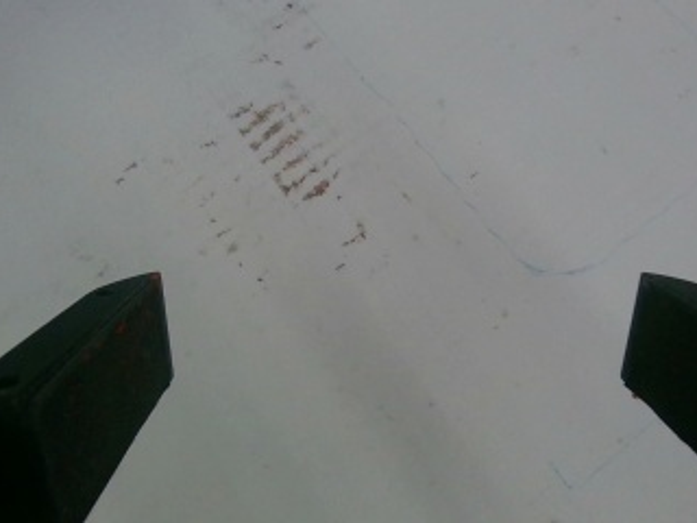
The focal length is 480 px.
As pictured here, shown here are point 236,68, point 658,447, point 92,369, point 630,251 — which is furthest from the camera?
point 236,68

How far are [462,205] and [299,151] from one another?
0.094 m

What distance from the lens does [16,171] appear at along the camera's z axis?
0.263 metres

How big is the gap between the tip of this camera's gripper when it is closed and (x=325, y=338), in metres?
0.128

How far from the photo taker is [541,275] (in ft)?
0.793

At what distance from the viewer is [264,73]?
10.90 inches

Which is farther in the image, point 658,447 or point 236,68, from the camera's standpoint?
point 236,68

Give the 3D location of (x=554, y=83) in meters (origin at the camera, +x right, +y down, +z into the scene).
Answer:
(0.119, -0.103, 0.272)

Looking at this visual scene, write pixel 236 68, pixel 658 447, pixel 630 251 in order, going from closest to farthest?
pixel 658 447 < pixel 630 251 < pixel 236 68

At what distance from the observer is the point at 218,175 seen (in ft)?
0.851

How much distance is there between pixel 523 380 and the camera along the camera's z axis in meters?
0.228

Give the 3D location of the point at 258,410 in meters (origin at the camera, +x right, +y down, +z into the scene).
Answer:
(-0.043, 0.071, 0.226)

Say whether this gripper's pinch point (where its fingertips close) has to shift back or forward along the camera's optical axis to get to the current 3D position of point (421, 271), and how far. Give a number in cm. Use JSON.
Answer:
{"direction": "forward", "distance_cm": 13.1}

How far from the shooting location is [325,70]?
277 mm

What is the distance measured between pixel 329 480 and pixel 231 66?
232 mm

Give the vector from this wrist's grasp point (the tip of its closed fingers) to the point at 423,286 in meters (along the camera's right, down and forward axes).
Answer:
(0.029, 0.006, 0.129)

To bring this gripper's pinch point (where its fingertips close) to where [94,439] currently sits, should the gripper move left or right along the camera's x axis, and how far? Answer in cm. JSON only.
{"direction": "left", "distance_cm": 4.6}

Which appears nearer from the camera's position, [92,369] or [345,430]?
[92,369]

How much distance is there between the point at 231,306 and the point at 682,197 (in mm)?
245

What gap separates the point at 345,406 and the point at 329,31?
0.216m

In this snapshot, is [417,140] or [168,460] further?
[417,140]

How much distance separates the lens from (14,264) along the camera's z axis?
0.248 meters

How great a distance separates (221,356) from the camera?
0.233 m

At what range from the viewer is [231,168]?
26.0cm

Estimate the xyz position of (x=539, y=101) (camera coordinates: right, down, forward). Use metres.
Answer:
(0.109, -0.092, 0.269)

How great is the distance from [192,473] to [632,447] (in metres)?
0.205

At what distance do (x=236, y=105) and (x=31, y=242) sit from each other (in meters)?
0.133
